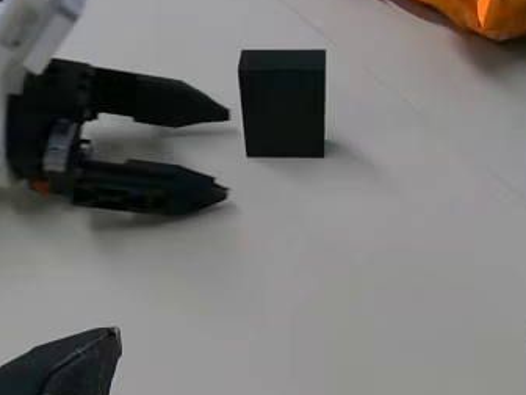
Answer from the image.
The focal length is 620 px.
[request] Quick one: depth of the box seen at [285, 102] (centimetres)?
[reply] 32.0 centimetres
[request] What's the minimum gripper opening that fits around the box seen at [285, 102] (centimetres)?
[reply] 4.3 centimetres
